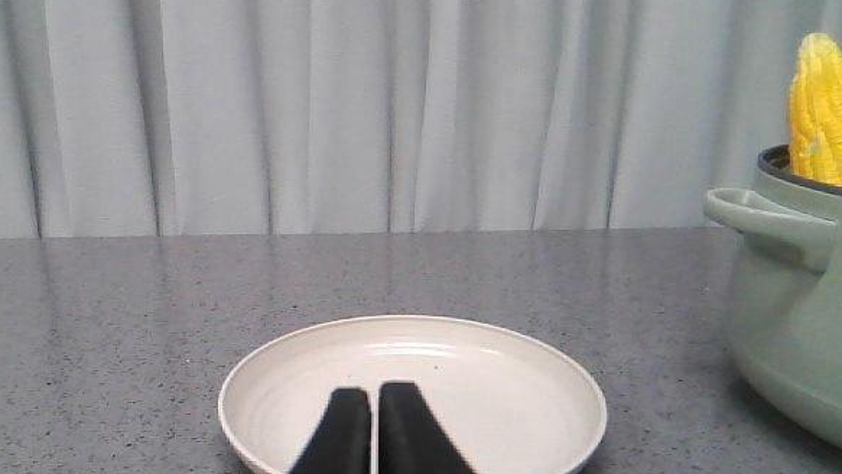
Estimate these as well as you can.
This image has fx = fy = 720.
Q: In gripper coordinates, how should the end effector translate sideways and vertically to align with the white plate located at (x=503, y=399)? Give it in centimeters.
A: right 7.8, down 15.0
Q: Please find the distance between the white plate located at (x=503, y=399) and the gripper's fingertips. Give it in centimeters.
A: 29.3
